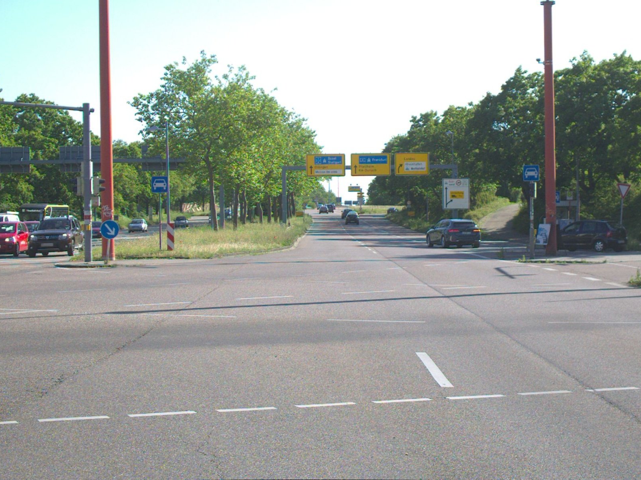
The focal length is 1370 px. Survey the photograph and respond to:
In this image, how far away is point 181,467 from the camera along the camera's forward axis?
8566mm

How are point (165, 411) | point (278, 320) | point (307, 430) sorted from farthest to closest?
1. point (278, 320)
2. point (165, 411)
3. point (307, 430)

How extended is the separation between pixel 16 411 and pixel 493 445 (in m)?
4.01

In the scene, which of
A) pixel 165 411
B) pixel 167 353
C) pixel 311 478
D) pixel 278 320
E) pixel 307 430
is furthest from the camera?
pixel 278 320

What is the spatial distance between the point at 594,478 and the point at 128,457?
299 centimetres

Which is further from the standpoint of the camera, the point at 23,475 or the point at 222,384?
the point at 222,384

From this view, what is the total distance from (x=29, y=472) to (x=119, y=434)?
4.83 feet

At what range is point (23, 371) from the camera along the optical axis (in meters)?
13.7

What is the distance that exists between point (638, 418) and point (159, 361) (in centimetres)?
560

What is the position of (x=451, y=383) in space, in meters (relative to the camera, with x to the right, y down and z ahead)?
(1.23, 1.34, 12.94)

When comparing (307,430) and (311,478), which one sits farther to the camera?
(307,430)

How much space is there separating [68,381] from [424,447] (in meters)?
4.60

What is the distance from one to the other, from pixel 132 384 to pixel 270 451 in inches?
143

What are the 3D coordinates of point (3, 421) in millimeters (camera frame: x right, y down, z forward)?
(-2439, 1389, 10554)

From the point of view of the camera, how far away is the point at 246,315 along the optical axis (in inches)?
833

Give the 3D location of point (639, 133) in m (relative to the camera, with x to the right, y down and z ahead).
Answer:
(17.16, -5.73, 74.14)

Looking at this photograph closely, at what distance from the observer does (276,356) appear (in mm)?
15156

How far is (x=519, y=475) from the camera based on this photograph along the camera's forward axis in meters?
8.35

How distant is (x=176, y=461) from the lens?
892cm

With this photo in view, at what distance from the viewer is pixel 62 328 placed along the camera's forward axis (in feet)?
62.3

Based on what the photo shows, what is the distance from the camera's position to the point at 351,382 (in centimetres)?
1297

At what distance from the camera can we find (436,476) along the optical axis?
829 centimetres

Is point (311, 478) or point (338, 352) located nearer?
point (311, 478)
